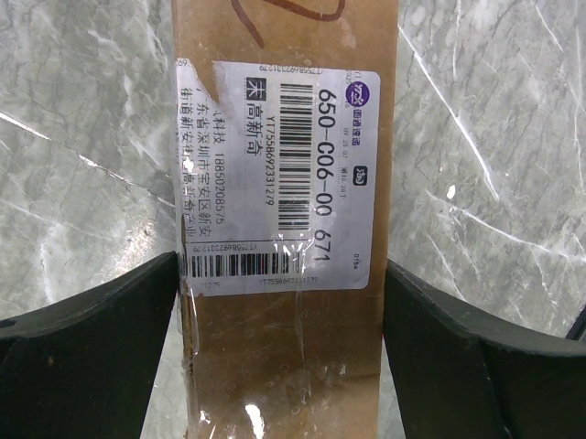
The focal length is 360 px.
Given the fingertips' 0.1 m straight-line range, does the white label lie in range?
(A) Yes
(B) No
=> A
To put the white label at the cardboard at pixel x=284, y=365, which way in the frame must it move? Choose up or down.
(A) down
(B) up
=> A
